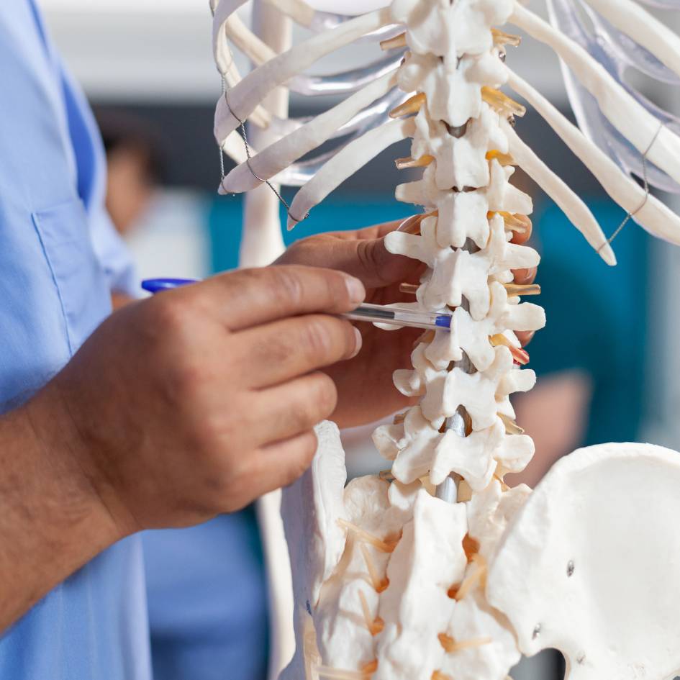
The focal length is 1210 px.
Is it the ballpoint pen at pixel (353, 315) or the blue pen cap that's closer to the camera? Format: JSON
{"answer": "ballpoint pen"}
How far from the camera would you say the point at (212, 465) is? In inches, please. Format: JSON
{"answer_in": 19.2}
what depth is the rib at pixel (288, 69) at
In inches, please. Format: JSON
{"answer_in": 20.0}
